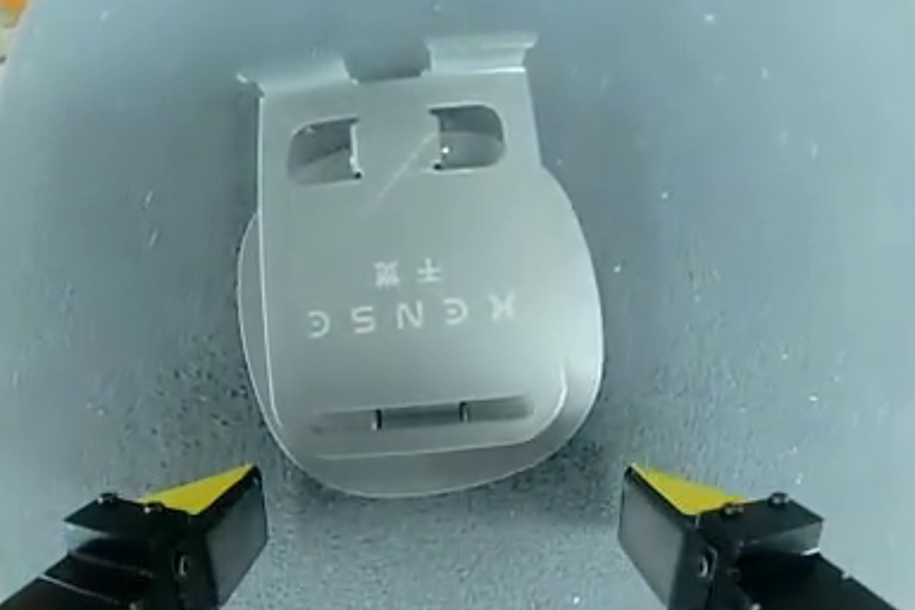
- teleop here, will the grey metal phone stand fit between the pads at 14 cm open? (Y/N)
- Y
